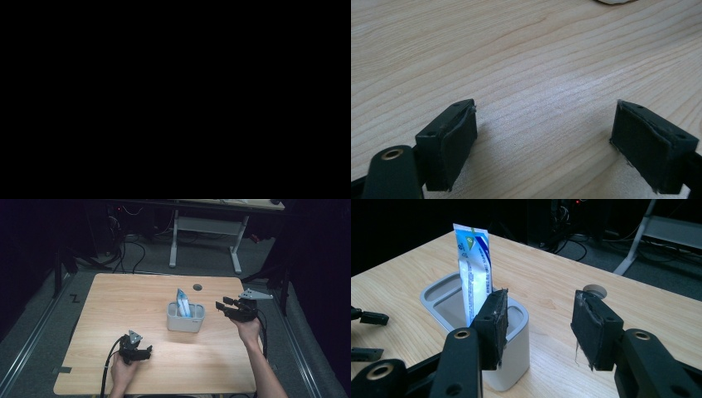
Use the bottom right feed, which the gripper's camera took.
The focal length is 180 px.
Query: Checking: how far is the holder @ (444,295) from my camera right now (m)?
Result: around 0.233 m
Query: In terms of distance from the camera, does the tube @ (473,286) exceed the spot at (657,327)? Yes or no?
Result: no
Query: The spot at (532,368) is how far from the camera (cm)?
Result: around 27.3 cm
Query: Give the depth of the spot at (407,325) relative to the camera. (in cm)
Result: around 34.8 cm
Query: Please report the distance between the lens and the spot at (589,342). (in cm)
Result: around 8.3 cm
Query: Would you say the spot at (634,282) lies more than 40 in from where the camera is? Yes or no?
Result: no
